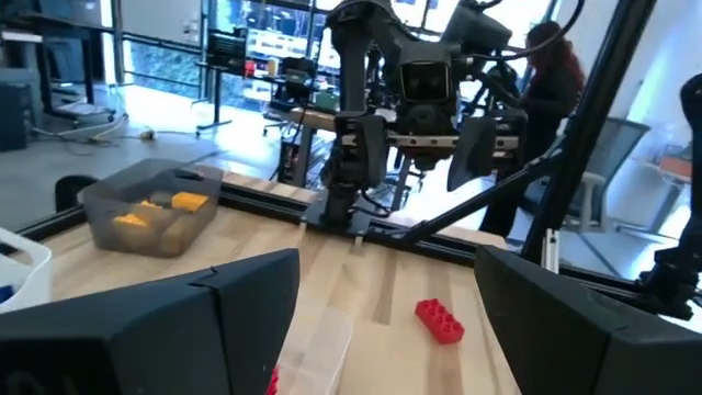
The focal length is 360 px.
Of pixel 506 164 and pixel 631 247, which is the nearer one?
pixel 506 164

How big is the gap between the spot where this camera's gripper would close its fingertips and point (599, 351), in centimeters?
6.0

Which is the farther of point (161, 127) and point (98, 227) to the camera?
point (161, 127)

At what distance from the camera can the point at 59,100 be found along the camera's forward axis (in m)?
3.73

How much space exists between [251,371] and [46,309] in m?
0.04

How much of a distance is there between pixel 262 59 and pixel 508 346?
443.4 centimetres

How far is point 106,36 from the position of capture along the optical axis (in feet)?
14.40

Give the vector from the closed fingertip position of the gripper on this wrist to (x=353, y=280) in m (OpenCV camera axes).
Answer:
(-0.011, 0.103, 0.438)

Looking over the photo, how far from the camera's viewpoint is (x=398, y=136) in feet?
1.18

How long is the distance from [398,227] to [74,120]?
4179 millimetres

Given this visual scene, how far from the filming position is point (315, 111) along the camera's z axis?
6.848ft

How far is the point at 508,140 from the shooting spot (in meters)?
0.33

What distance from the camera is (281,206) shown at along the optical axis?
0.71 m

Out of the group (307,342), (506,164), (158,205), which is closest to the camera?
(506,164)

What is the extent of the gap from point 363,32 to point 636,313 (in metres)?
0.60

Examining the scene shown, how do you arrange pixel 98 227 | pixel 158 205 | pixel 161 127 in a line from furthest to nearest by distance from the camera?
pixel 161 127
pixel 158 205
pixel 98 227

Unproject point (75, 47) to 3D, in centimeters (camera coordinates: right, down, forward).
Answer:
(-301.3, -165.0, 378.6)

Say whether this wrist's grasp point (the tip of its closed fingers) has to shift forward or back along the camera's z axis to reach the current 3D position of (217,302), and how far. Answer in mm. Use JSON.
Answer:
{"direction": "back", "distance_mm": 47}

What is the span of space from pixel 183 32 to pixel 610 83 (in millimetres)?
5091

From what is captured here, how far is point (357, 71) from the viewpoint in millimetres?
610

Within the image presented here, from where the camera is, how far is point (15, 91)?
278.6 centimetres

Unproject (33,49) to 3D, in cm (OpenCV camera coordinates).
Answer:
(-295.4, -138.8, 323.8)

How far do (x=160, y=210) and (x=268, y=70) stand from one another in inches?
153.35

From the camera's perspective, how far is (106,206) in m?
0.47

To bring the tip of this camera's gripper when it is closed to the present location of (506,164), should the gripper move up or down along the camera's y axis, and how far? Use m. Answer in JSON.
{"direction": "up", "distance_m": 0.055}

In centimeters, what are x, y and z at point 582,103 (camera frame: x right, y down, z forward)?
(35.1, -14.9, 54.1)

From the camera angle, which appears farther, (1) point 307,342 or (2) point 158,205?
(2) point 158,205
